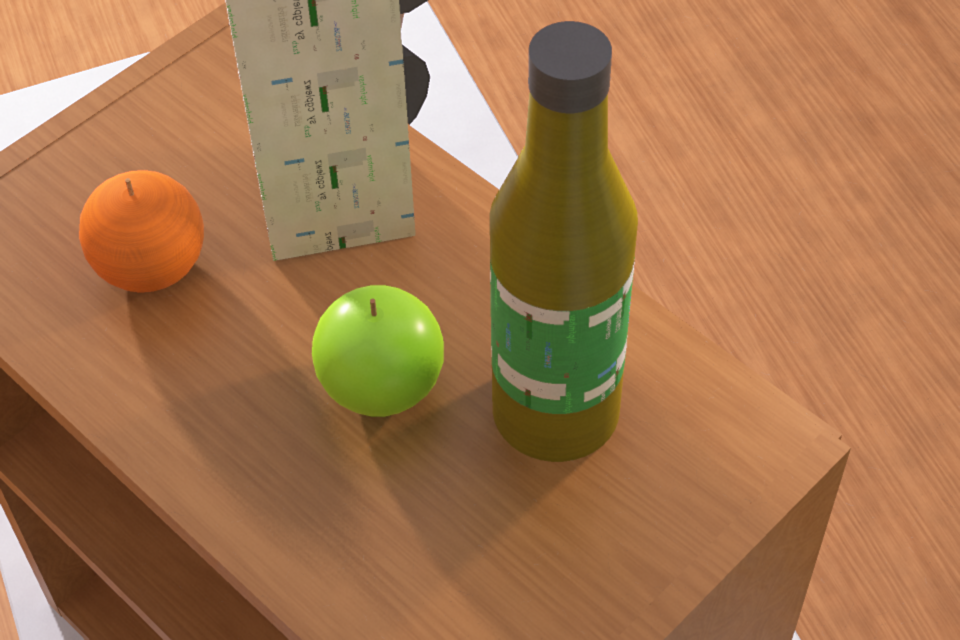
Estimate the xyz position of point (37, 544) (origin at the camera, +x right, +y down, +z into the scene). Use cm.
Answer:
(-29.2, 14.8, 109.5)

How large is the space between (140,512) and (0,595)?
43.80 inches

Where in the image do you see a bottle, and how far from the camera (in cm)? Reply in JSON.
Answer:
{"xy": [562, 258], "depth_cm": 64.9}

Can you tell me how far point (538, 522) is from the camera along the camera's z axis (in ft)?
2.444

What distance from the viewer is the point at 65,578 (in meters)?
1.145

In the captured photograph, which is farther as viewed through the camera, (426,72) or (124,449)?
(426,72)

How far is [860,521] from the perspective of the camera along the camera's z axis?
204.4 centimetres

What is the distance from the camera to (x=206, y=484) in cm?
75.9

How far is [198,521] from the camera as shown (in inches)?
29.43

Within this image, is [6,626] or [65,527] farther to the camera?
[6,626]

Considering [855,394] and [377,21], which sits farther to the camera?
[855,394]

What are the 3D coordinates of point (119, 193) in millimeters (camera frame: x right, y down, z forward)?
(-172, -60, 792)

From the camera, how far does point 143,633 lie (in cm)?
114.5

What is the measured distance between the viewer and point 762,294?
225.6cm

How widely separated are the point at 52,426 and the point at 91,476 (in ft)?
0.151

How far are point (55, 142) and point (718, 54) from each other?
1774 millimetres

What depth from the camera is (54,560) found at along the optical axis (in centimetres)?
112.2

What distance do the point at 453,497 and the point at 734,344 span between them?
1496 mm
